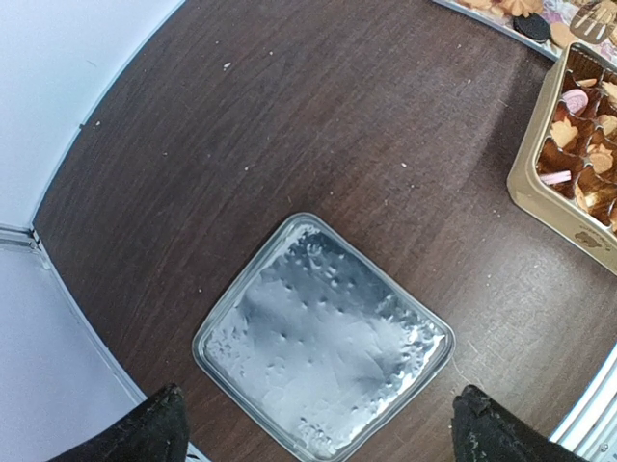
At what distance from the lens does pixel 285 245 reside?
0.964ft

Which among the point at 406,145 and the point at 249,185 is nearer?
the point at 406,145

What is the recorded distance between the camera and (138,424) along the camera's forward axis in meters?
0.065

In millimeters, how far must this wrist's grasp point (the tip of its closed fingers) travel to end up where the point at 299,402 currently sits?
208

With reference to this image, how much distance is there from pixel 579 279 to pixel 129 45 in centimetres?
64.8

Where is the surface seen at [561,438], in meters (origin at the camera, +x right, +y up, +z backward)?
(0.246, -0.199, -0.221)

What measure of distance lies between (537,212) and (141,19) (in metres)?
0.570

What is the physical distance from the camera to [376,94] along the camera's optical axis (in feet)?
0.974

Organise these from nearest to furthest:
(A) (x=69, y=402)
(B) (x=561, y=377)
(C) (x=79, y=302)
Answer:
(B) (x=561, y=377), (A) (x=69, y=402), (C) (x=79, y=302)

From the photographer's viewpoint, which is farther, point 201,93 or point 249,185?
point 201,93

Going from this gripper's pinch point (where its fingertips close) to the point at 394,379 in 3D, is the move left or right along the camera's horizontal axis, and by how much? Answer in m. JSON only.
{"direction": "right", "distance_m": 0.067}

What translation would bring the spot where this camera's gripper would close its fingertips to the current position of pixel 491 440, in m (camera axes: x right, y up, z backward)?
(0.045, 0.000, 0.026)

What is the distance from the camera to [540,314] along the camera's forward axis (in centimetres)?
24.4

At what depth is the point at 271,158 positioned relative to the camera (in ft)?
1.017

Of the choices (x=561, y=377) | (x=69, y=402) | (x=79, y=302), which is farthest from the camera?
(x=79, y=302)

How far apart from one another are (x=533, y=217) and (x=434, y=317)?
133mm

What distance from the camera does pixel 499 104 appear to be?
271 mm

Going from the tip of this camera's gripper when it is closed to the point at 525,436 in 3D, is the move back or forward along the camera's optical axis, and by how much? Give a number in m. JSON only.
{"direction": "back", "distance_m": 0.035}

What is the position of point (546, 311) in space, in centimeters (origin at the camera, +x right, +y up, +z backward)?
(21.0, -6.5, -24.3)

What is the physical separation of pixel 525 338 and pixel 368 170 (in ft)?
0.701

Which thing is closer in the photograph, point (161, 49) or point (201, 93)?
point (201, 93)

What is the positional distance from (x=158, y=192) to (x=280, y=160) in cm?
14.7

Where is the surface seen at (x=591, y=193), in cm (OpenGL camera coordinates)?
(24.2, 4.2, -21.4)

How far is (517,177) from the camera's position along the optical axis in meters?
0.237

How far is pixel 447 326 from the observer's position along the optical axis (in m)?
0.260

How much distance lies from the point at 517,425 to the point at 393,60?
33.5 cm

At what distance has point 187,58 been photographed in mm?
352
